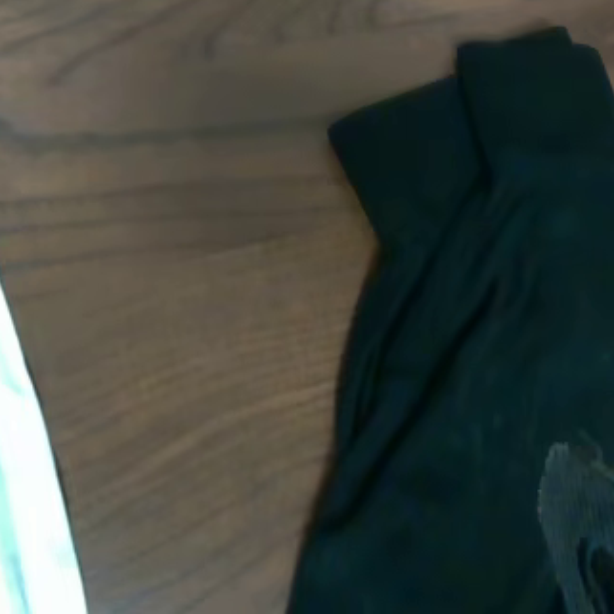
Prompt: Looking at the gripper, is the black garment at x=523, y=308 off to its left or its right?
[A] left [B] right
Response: [B] right

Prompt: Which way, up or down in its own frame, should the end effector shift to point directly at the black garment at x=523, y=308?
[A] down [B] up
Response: [A] down

